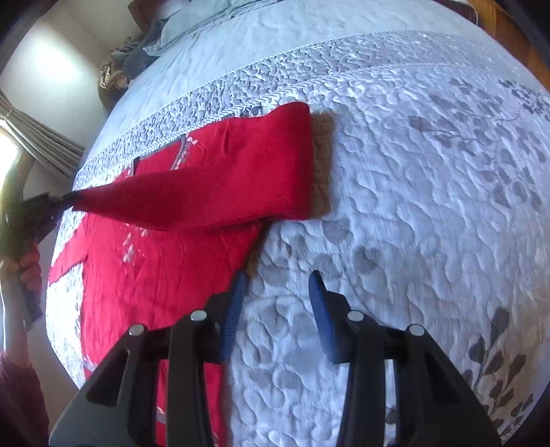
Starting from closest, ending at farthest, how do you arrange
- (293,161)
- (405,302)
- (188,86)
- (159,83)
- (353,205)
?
(405,302), (353,205), (293,161), (188,86), (159,83)

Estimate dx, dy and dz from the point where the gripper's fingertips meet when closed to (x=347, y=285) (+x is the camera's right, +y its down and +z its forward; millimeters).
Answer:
(54, 10, 23)

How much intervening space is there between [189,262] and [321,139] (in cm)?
20.2

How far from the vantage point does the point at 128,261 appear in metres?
0.28

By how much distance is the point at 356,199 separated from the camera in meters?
0.17

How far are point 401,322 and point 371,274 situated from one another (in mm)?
45

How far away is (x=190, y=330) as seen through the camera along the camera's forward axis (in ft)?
0.23

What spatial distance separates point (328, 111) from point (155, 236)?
0.29 m

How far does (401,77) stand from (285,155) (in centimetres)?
20.5

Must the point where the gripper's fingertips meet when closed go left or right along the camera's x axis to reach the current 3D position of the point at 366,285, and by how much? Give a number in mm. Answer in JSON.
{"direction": "right", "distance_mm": 67}

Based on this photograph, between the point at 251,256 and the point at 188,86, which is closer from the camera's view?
the point at 251,256

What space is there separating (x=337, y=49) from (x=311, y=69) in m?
0.08

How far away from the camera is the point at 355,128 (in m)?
0.20

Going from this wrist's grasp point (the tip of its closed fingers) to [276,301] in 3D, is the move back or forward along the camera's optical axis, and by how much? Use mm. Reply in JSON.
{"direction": "forward", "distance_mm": 45}

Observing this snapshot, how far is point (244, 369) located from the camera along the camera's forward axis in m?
0.16

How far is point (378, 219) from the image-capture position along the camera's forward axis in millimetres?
158

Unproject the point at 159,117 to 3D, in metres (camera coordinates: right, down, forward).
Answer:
(-0.307, -0.285, 0.442)

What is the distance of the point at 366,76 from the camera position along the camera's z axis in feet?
0.72

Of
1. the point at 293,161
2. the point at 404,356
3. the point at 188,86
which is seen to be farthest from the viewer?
the point at 188,86

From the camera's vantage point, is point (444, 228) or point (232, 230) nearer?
point (444, 228)

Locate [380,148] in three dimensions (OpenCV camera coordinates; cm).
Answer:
(10.1, -7.5, 17.8)

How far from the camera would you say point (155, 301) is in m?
0.23

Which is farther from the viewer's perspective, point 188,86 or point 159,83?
point 159,83

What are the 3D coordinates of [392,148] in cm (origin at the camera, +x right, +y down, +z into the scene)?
(11.2, -7.4, 17.1)

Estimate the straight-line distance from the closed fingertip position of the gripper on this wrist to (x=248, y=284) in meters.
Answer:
0.07

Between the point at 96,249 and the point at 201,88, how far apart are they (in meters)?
0.44

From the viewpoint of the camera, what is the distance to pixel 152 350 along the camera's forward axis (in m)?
0.06
